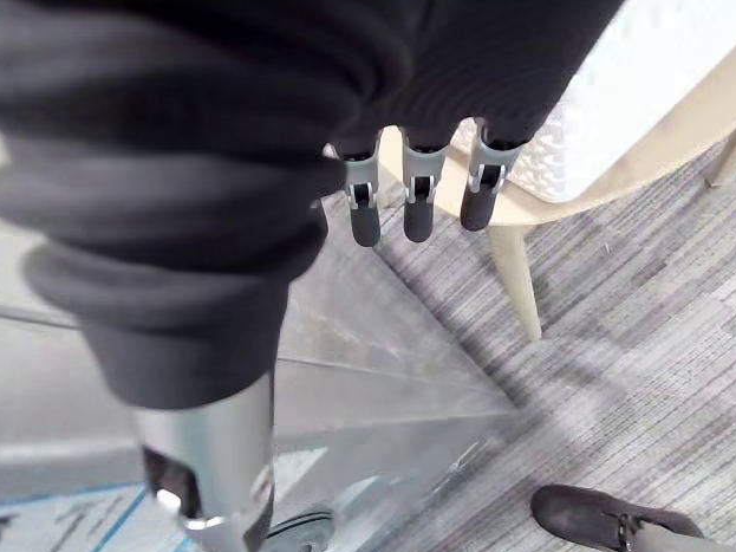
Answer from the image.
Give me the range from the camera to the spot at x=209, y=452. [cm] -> 6.6 centimeters
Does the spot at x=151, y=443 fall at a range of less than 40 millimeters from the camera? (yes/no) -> no
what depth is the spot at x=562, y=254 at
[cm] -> 58.7 centimeters
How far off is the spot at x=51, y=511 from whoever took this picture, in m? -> 0.110 meters
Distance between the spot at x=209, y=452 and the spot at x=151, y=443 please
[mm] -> 10 millimeters
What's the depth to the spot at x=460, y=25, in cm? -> 5.5 centimeters
